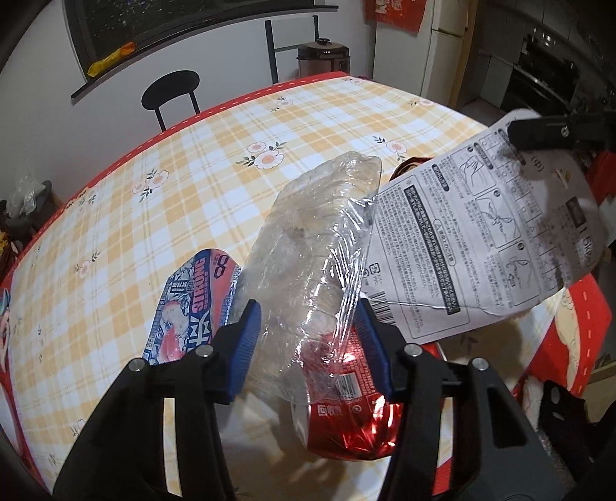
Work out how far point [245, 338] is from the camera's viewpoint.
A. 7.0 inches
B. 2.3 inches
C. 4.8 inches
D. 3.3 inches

D

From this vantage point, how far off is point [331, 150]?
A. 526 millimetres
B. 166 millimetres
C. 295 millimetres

C

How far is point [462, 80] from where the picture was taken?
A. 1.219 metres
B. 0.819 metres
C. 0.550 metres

A

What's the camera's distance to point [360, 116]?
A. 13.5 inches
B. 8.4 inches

A

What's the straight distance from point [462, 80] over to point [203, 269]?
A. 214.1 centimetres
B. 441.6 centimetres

A

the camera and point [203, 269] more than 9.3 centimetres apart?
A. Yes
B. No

A

